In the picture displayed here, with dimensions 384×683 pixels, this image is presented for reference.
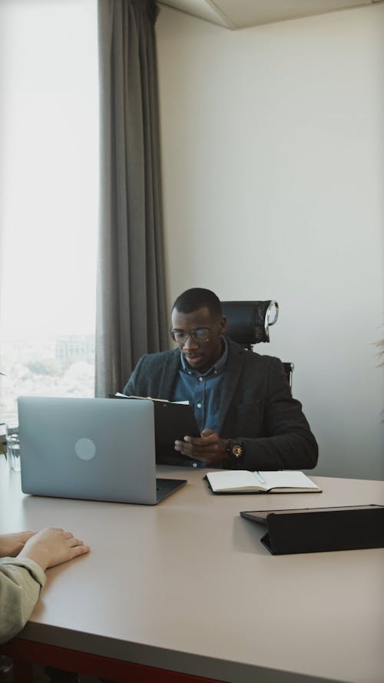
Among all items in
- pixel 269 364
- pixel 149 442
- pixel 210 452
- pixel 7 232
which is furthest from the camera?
pixel 7 232

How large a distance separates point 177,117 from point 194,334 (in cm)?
204

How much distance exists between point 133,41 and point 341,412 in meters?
2.40

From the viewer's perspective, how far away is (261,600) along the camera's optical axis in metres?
1.09

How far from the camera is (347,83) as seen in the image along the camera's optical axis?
11.6 ft

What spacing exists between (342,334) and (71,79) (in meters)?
2.02

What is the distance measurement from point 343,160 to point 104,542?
278 centimetres

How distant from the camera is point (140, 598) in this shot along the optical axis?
1.11 meters

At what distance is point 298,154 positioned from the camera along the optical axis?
12.1 ft

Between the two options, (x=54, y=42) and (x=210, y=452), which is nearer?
(x=210, y=452)

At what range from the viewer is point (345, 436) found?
362cm

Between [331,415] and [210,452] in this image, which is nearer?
[210,452]

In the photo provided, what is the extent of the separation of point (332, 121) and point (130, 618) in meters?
3.15

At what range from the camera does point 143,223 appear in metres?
3.73

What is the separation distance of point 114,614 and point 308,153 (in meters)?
3.09

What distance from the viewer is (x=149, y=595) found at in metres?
1.12

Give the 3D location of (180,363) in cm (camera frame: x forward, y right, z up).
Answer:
(261, -4, -9)

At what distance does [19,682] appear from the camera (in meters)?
1.19

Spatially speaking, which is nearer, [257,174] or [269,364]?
[269,364]

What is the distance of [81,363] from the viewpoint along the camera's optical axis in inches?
140

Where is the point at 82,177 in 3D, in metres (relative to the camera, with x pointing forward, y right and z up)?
(3.57, -0.59, 0.89)

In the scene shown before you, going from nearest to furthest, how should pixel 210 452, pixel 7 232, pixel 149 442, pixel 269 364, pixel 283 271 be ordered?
1. pixel 149 442
2. pixel 210 452
3. pixel 269 364
4. pixel 7 232
5. pixel 283 271

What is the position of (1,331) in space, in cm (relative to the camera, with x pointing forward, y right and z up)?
(321, -93, 5)
